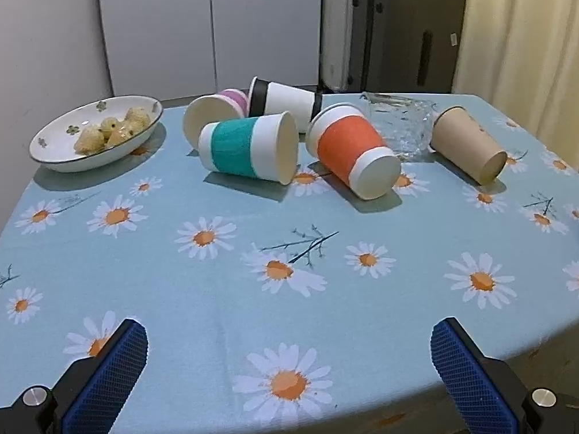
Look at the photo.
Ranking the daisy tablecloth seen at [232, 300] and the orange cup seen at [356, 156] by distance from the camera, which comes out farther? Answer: The orange cup, it's more distant.
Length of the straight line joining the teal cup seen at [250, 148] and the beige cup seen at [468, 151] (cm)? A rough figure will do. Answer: Close to 25 centimetres.
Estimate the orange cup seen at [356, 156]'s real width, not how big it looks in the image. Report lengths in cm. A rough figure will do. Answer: It's about 6 centimetres across.
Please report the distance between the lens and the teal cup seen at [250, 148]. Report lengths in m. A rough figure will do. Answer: That's 0.34 metres.
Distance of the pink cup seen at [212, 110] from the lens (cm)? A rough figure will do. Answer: The camera is 39 centimetres from the pink cup seen at [212, 110].
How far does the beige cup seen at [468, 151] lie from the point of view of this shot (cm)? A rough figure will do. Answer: The depth is 37 centimetres.
